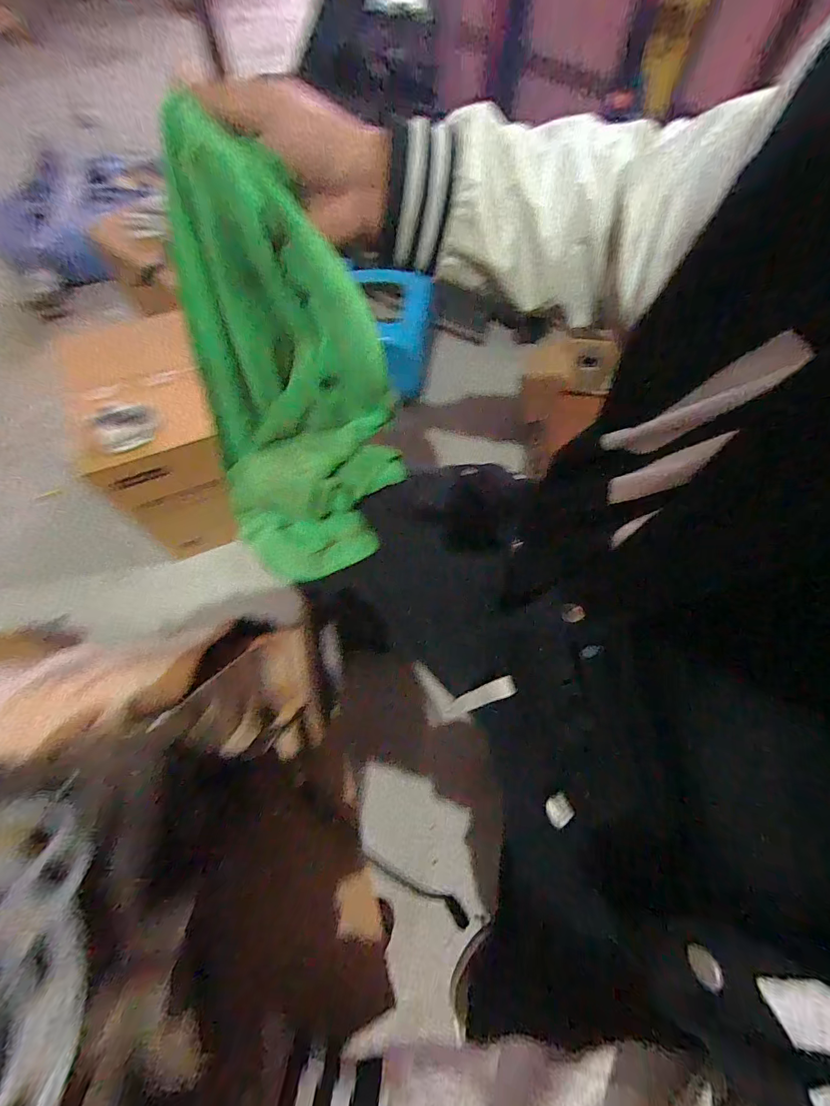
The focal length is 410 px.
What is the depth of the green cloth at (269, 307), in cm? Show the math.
Endpoints: (182, 87), (309, 582)
Real size ≈ 43.7 cm
Size in the image = √((309 − 182)² + (582 − 87)²) = 511 px
Depth = focal length × real size ÷ size in the image = 410 × 43.7 ÷ 511 = 35.1 cm
